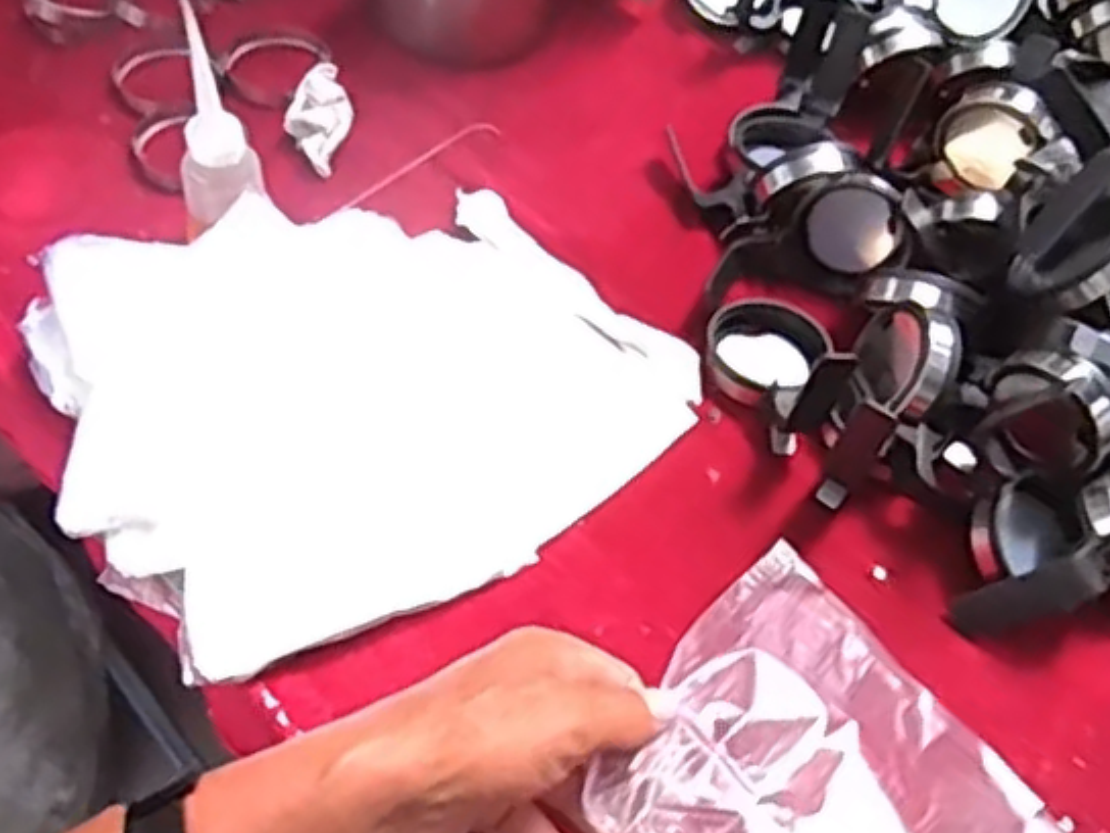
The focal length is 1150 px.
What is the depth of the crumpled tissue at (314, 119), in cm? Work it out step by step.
Edges: (322, 60), (328, 178)
Physical size: about 7.6 cm
Apparent size = sqrt((328 - 322)^2 + (178 - 60)^2) = 118 px
Depth = focal length * physical size / apparent size = 1150 * 7.6 / 118 = 74.1 cm
